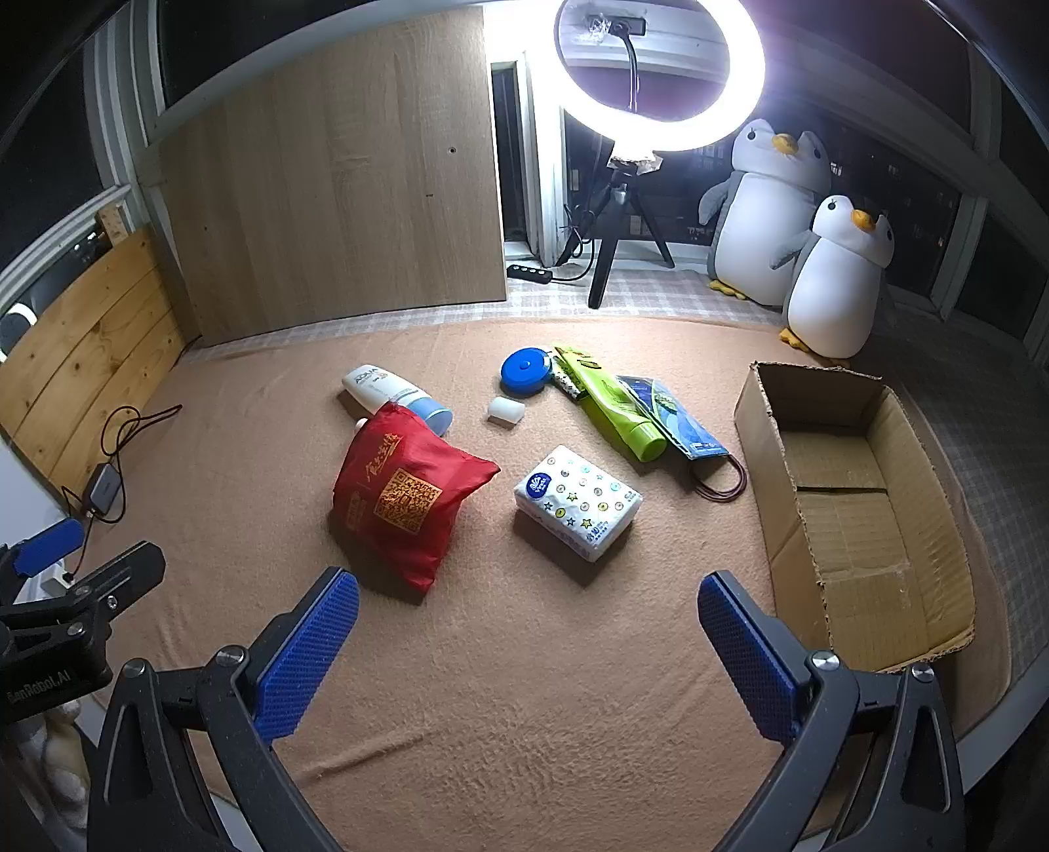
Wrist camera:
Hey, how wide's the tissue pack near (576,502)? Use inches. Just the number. 2.9
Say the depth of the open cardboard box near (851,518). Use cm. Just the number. 25.5
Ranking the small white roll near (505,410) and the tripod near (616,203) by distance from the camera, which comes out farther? tripod
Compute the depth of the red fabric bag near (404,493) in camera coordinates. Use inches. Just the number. 10.0
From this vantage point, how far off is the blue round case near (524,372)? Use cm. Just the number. 37.1
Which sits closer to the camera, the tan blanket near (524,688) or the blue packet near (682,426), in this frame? tan blanket
